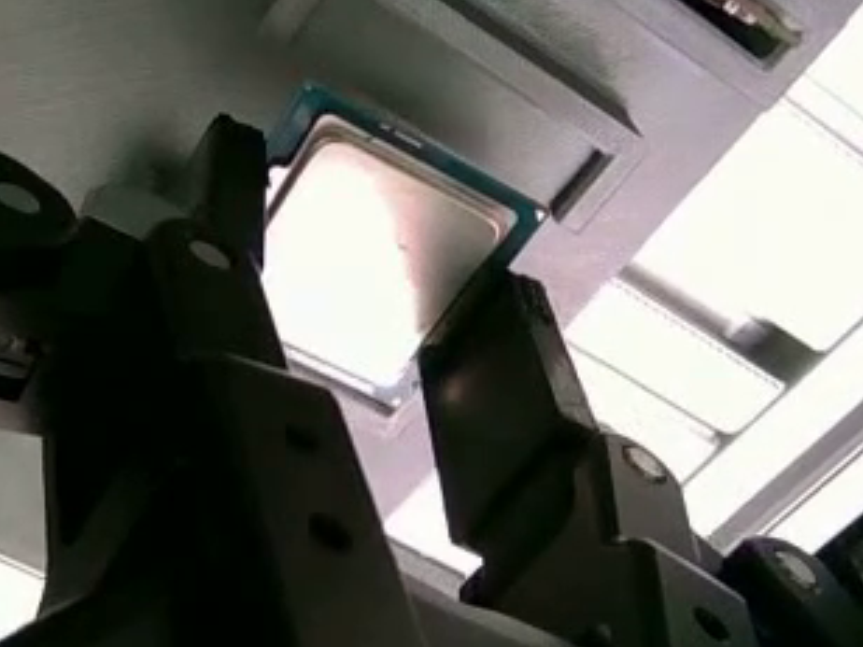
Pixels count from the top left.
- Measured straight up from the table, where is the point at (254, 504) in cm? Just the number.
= 10.4
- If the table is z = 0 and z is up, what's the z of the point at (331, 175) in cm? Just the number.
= 3.5
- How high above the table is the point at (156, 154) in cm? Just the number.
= 0.0
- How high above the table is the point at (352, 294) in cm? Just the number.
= 3.5
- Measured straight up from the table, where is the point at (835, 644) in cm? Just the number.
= 9.7
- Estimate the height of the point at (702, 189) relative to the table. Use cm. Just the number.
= 0.0
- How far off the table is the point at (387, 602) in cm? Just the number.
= 11.0
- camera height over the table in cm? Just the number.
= 16.2
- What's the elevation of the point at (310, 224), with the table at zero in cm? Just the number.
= 3.5
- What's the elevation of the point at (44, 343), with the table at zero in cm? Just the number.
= 7.3
